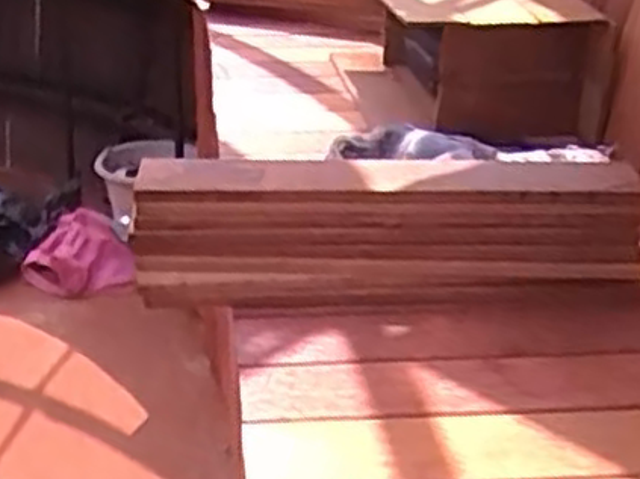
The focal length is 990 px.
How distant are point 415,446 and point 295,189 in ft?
0.790

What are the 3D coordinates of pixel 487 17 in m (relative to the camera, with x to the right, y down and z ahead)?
(0.177, -0.234, 1.037)

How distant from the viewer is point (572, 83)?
1081mm

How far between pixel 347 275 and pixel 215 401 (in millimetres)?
1299

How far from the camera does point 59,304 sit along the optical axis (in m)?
2.321

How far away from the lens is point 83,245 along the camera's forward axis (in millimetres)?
2336

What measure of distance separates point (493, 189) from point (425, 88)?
48.6cm

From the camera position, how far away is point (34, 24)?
2545mm

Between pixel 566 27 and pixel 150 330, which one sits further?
pixel 150 330

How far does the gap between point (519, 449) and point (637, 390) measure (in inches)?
4.80

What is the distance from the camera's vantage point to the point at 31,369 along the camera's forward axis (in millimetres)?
2068

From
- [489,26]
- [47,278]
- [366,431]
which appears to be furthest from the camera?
[47,278]

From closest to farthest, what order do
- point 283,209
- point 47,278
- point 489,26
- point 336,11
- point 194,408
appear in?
point 283,209 → point 489,26 → point 336,11 → point 194,408 → point 47,278

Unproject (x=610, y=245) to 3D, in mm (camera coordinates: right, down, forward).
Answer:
(239, 4, 827)

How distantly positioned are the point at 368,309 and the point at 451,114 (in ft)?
1.284

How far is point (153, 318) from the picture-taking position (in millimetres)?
2198

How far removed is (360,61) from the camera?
53.07 inches

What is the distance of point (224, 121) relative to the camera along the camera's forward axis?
118.1 cm

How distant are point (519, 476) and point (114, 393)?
1.462 meters

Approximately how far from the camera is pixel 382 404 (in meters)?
0.703

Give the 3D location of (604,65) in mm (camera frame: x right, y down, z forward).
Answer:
(303, -186, 1056)

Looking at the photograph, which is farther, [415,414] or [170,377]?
[170,377]

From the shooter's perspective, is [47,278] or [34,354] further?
[47,278]
